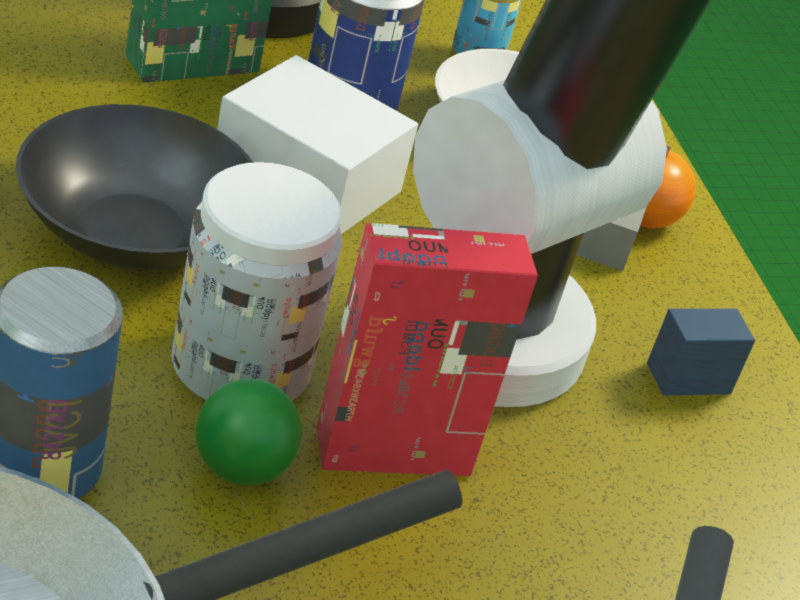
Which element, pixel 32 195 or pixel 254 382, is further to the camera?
pixel 32 195

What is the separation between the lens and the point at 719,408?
1105 millimetres

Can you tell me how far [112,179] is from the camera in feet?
3.759

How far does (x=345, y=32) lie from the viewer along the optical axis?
1214 mm

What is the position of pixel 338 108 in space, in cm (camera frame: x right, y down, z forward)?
(-4.2, -13.2, 117.0)

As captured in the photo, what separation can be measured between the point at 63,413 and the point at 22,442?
1.23 inches

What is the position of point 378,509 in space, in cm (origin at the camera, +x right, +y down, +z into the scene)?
(-1.1, 10.9, 88.1)

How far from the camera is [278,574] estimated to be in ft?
2.839

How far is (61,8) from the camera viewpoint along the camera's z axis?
1.308m

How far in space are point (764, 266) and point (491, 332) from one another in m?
1.886

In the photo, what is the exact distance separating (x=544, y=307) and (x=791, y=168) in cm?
203.8

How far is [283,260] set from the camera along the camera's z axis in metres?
0.938

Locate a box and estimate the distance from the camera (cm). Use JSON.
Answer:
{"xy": [322, 134], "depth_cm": 114.2}

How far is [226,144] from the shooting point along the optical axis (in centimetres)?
114.2

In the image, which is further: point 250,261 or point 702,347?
point 702,347

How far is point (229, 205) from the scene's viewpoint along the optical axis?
94.9 cm

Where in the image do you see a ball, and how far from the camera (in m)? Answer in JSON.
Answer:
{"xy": [248, 432], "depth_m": 0.927}

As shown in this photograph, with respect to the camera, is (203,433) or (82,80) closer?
(203,433)

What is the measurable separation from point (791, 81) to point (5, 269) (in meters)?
2.409
